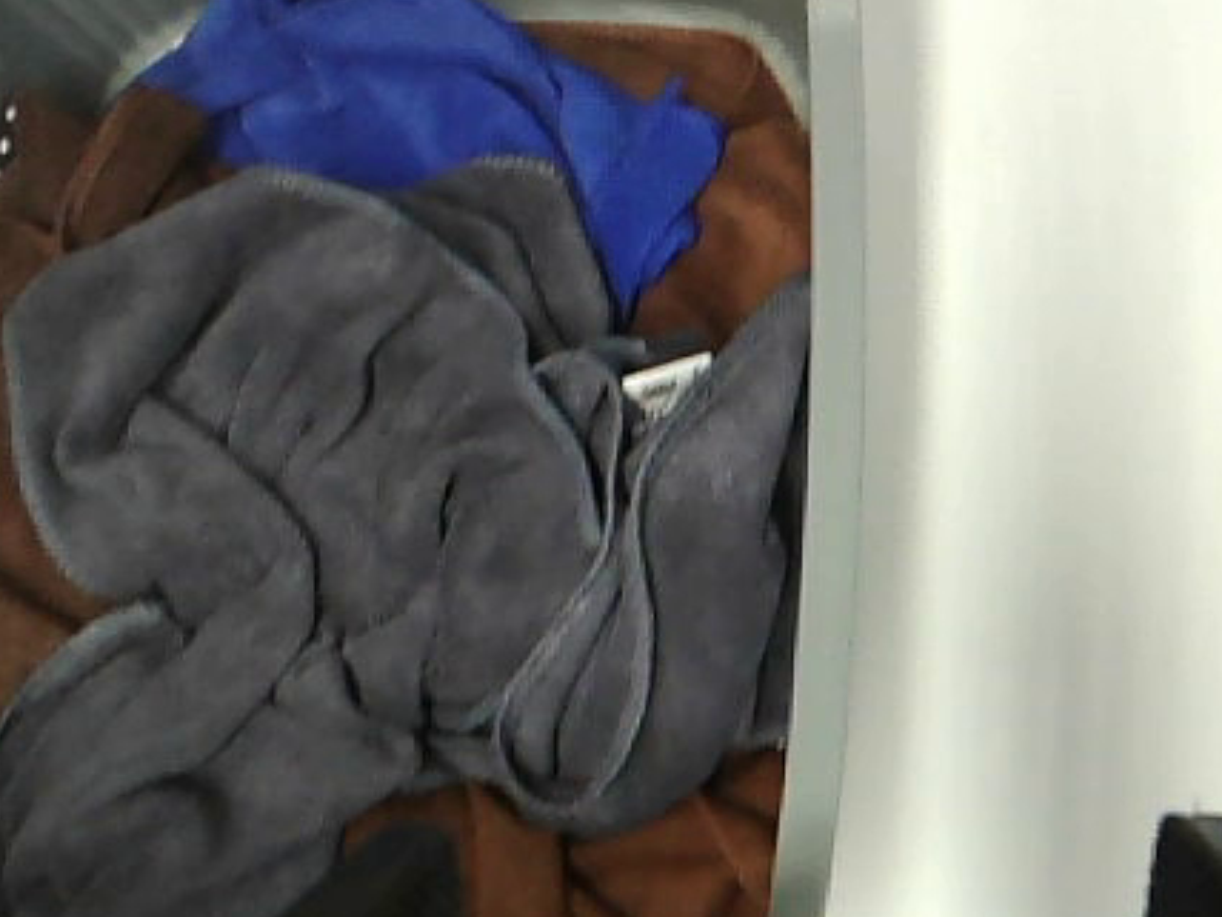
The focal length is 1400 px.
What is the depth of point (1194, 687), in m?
0.419
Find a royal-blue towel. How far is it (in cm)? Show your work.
Pixel: (349, 69)
Edge pixels: (201, 18), (692, 213)
Span in the image = √((692 - 201)² + (213 - 18)²) = 528 px
Actual span ≈ 16.2 cm
Distance = focal length × actual span / span in the image = 1400 × 16.2 / 528 = 43.0 cm
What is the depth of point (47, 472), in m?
0.380
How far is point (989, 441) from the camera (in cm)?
43.3
